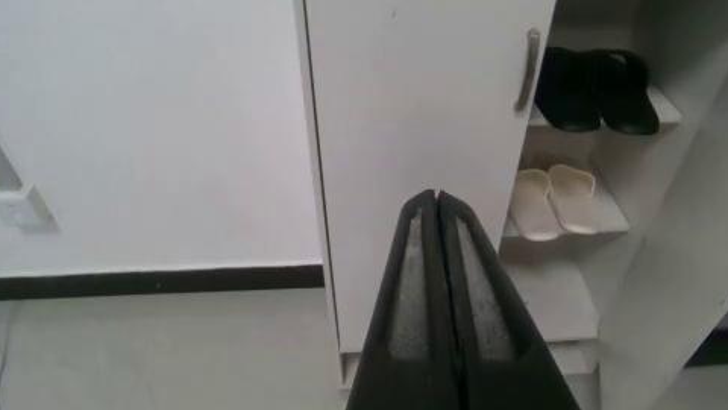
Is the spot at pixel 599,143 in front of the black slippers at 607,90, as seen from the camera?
No

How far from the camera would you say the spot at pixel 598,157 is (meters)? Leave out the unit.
0.816

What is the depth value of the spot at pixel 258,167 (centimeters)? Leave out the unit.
85.0

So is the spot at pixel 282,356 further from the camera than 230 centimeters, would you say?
No

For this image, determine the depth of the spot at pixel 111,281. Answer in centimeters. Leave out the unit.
100.0

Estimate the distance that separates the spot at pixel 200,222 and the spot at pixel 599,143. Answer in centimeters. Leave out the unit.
71.1

